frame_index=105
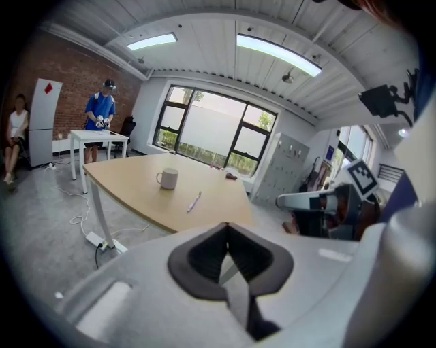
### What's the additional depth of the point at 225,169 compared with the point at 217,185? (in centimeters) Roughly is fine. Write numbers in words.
two hundred thirteen centimetres

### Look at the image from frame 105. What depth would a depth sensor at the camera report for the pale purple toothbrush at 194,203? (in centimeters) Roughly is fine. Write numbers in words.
forty-five centimetres

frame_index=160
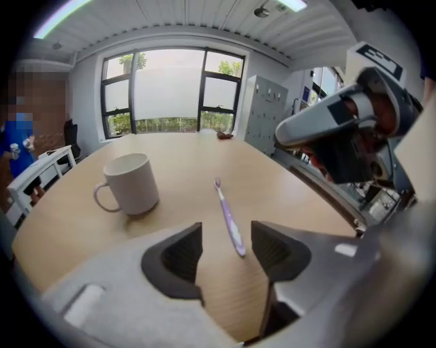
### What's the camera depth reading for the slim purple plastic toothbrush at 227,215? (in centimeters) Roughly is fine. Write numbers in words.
eighteen centimetres

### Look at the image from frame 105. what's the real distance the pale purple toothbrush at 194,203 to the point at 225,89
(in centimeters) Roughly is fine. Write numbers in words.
two hundred ninety-six centimetres

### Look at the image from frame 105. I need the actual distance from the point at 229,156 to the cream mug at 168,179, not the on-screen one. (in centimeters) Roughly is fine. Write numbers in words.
two hundred fifty-six centimetres

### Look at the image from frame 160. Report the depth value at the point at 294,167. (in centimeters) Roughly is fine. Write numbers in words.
one hundred eighty-eight centimetres

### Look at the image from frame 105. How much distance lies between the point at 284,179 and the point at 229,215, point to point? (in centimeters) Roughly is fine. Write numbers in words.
two hundred thirty centimetres

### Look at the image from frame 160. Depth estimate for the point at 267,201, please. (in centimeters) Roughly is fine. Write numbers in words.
twenty-three centimetres

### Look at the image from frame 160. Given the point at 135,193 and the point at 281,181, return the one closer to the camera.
the point at 135,193

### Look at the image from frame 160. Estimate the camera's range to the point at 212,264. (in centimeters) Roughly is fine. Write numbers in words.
eleven centimetres

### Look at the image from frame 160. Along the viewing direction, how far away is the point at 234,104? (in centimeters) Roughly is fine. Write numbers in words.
two hundred twenty-five centimetres

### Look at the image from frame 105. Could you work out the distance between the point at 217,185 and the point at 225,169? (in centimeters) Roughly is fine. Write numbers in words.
two hundred fourteen centimetres

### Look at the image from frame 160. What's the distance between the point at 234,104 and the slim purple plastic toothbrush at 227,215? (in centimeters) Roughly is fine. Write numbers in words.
two hundred seventy-four centimetres

